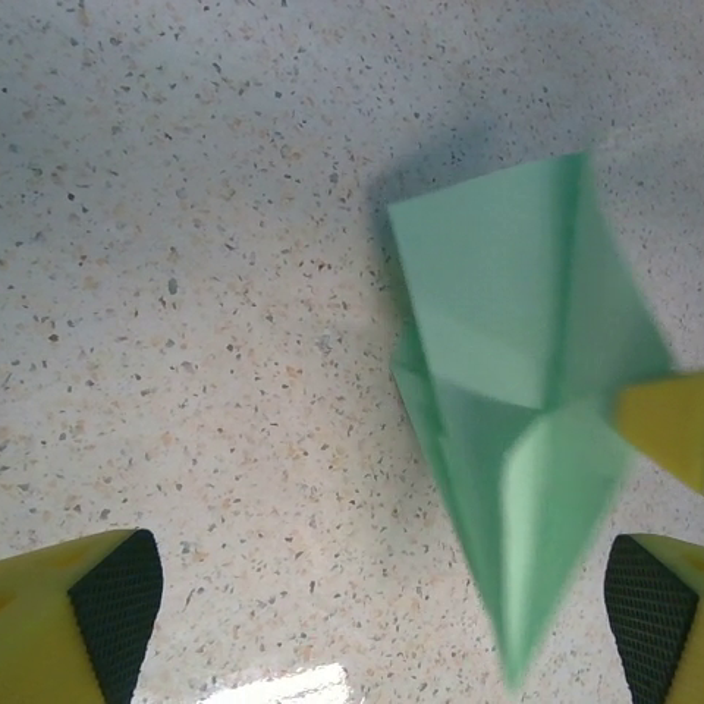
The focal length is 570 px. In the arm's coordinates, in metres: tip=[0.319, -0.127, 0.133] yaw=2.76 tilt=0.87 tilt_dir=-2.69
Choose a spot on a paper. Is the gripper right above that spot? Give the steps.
Paper: at (512, 465)
Going straight down, the gripper lands at: (156, 490)
Gap right in the image ~ 0.099 m
Gap up in the image ~ 0.008 m
Image right, in the arm's axes = (cos(yaw), sin(yaw)) = (cos(2.76), sin(2.76)) = (-0.928, 0.372)
Image up, in the arm's axes = (-sin(yaw), cos(yaw)) = (-0.372, -0.928)
Move = gap right * image right + gap up * image up = 0.099 * (-0.928, 0.372) + 0.008 * (-0.372, -0.928) = (-0.095, 0.029) m
Goal = tip + move = (0.319, -0.127) + (-0.095, 0.029) = (0.224, -0.098) m
Length of the move = sqrt((-0.095)**2 + 0.029**2) = 0.099 m
Lined up (within 0.02 m)? 0.099 >= 0.02, so no
